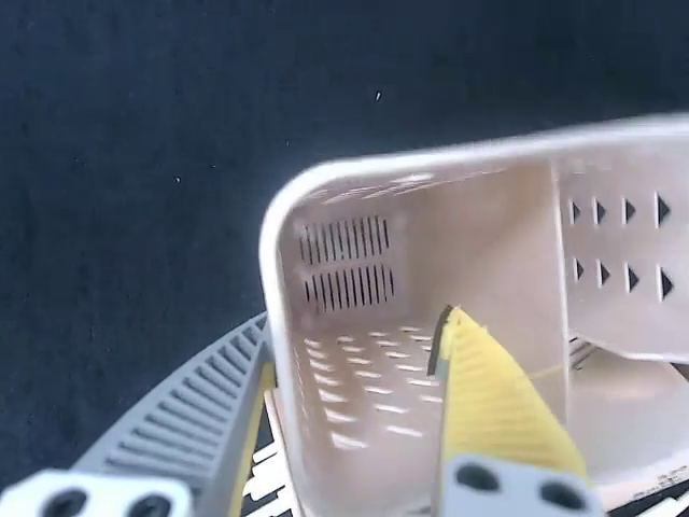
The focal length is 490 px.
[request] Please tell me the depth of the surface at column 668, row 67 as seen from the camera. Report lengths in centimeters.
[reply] 26.8 centimetres
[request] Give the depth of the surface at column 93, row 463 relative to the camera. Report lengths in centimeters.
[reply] 8.0 centimetres
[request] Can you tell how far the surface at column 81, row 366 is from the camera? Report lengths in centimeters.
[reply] 25.2 centimetres
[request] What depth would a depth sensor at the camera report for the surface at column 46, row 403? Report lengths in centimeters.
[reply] 25.2 centimetres
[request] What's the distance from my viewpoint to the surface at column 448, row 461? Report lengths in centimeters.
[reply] 8.0 centimetres
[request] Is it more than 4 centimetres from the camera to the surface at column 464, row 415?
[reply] Yes
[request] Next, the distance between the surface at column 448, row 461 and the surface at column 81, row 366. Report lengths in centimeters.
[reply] 22.8 centimetres
